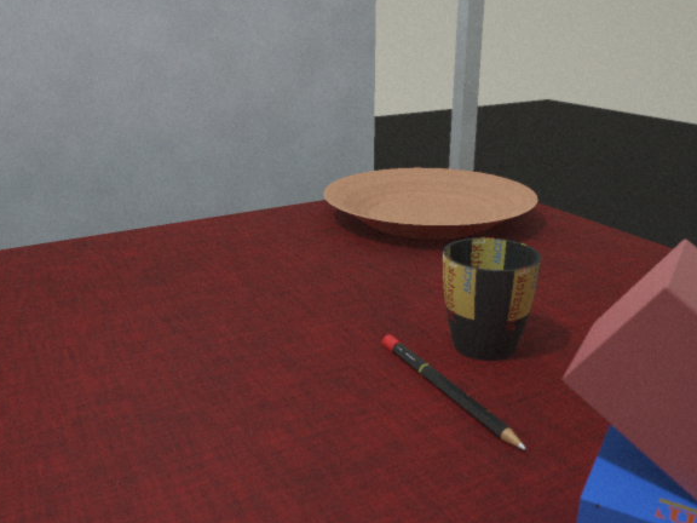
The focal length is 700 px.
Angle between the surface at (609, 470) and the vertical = 90 deg
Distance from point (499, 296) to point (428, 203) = 29.1 cm
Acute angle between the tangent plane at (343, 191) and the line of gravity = 59 deg
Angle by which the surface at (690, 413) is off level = 90 deg
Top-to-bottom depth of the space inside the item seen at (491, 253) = 5.0 cm
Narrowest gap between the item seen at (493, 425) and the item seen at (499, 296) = 2.5 cm
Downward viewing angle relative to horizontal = 21 deg
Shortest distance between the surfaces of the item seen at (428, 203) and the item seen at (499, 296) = 11.9 cm
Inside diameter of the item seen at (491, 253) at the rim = 4.7 cm
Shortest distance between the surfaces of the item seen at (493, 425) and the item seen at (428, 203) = 14.7 cm
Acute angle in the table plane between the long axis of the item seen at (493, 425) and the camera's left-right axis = 62 deg
